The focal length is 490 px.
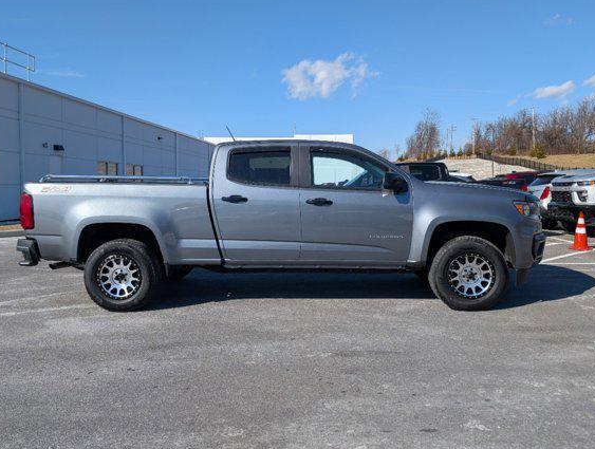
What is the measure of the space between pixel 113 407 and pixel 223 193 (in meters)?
2.78

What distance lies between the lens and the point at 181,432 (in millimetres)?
2942

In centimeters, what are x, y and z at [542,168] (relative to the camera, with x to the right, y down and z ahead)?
(3231, -739, 6457)

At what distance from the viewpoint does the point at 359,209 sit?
5518 mm

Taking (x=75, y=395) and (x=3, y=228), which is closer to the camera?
(x=75, y=395)

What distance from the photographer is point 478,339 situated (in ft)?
15.1

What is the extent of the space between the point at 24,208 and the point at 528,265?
5.75 meters

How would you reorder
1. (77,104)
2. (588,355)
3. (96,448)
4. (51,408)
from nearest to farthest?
(96,448), (51,408), (588,355), (77,104)

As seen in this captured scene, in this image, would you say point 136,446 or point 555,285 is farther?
point 555,285

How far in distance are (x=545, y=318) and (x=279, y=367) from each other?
3.10 meters

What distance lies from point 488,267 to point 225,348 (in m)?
3.11

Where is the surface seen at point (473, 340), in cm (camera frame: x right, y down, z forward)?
(163, 107, 456)

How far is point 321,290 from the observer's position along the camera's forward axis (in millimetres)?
6627

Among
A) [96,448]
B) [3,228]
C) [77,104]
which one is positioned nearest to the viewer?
[96,448]

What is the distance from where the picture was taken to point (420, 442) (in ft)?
9.30

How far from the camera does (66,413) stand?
10.5ft

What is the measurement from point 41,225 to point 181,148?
106ft

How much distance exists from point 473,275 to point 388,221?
116 centimetres

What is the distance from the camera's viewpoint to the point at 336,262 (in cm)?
562

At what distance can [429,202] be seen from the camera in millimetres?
5549

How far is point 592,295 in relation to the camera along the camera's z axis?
6307 millimetres

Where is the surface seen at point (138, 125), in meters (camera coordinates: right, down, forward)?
(-9.13, -5.72, 28.00)

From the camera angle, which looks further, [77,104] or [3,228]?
[77,104]
